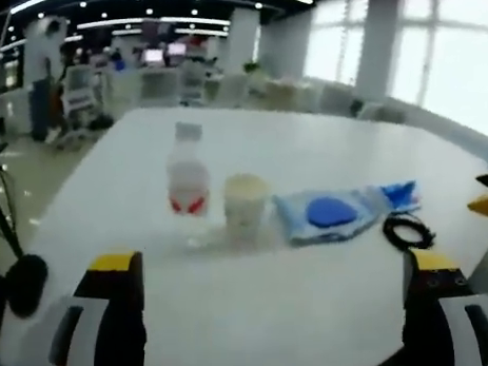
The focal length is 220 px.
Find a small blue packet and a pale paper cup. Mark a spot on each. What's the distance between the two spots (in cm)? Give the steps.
Small blue packet: pixel (402, 193), depth: about 47.7 cm
Pale paper cup: pixel (246, 210), depth: about 29.7 cm
Offset across the image: about 35.5 cm
Depth offset = 47.7 - 29.7 = 18.0 cm
Straight-line distance = sqrt(offset across the image^2 + depth offset^2) = sqrt(35.5^2 + 18.0^2) = 39.8 cm
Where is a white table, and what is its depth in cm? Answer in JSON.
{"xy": [273, 323], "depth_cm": 19.9}
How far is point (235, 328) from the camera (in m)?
0.186
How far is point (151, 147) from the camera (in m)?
0.584
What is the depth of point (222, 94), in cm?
227.1
